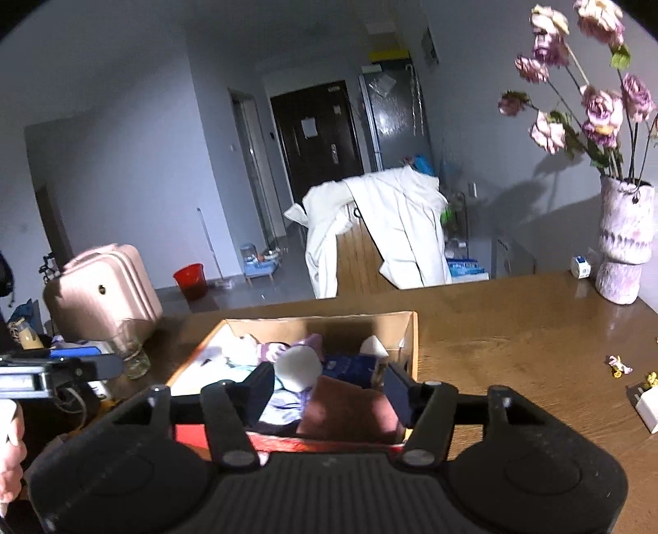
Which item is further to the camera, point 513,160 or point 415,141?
point 415,141

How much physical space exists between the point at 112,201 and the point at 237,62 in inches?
93.47

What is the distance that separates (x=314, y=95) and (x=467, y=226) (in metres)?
3.57

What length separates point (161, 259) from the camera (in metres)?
2.99

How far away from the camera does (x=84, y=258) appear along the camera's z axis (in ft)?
1.89

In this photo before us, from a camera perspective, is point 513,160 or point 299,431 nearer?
point 299,431

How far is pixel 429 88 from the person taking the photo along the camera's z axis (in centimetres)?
203.2

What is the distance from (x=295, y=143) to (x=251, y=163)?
3.932 feet

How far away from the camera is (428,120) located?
246.0 cm

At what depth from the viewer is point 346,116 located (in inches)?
162.72

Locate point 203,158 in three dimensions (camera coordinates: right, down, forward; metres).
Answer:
(-1.198, -1.302, 2.488)

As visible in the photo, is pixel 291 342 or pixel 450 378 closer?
pixel 450 378

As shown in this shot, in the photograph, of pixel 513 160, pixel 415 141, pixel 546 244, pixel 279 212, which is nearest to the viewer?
pixel 546 244

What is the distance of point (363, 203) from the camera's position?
1.09 m

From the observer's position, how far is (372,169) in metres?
4.45

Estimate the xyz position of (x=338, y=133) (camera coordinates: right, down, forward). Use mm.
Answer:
(114, -2534, 4278)

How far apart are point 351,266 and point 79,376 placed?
3.581ft

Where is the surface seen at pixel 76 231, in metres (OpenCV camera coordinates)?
(-3.244, -0.833, 2.823)

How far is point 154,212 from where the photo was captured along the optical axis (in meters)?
2.73

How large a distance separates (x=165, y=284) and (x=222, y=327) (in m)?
3.12

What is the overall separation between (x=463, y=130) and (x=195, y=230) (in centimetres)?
255.3

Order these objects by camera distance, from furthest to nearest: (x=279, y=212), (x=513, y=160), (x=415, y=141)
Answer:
1. (x=279, y=212)
2. (x=415, y=141)
3. (x=513, y=160)

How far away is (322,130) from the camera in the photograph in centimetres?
426.5
